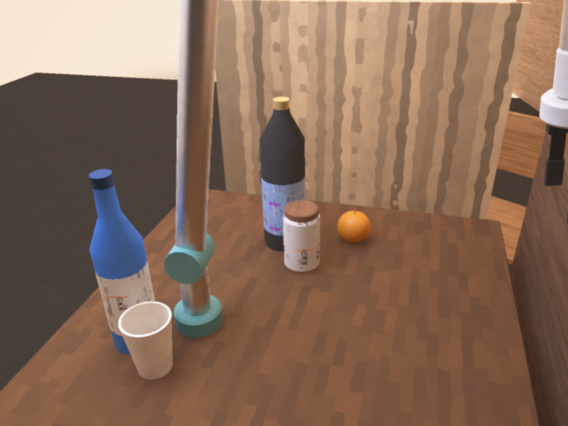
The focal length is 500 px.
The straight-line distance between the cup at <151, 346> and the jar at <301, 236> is 13.5 inches.
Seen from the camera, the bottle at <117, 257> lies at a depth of 27.6 inches.
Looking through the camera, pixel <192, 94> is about 24.5 inches away.
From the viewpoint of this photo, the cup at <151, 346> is 27.8 inches away.
